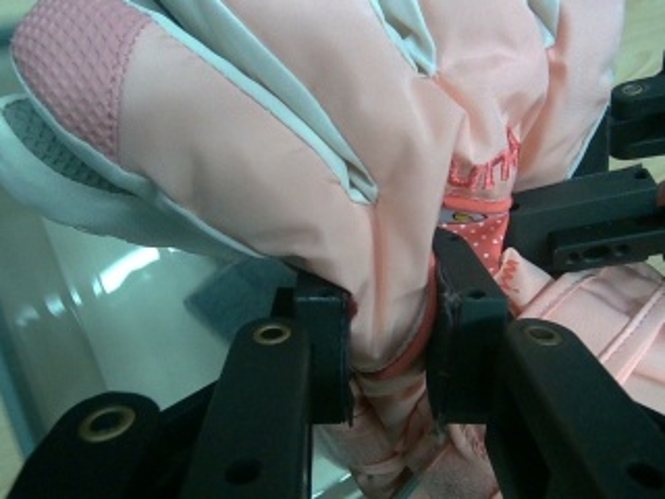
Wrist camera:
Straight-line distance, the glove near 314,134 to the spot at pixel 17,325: 214 mm.
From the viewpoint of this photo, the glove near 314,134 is 73 mm away.
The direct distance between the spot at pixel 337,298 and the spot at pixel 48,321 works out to 202 mm.
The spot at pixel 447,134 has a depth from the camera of 75 mm.
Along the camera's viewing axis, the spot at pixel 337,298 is 77 mm out.
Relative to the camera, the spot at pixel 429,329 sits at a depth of 87 mm.
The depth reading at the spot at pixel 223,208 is 73 mm.
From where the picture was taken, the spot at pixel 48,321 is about 221 mm away.
